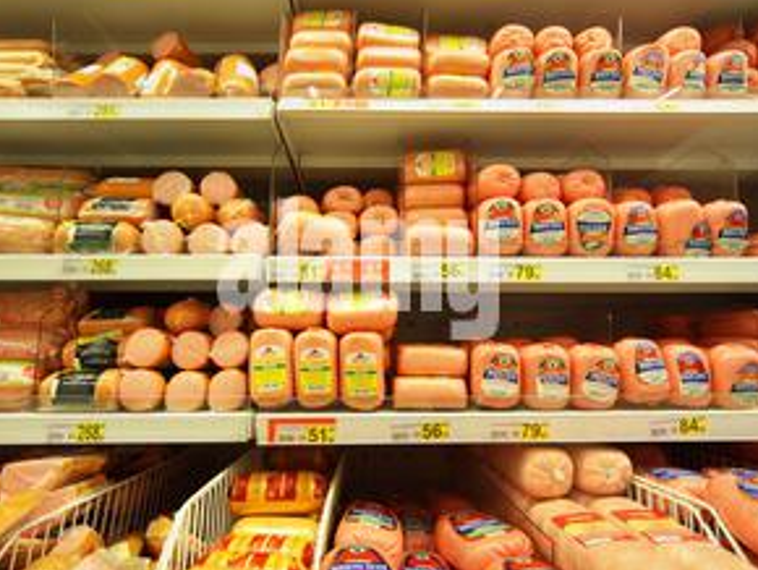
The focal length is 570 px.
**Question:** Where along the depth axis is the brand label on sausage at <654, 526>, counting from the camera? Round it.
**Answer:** ~75cm.

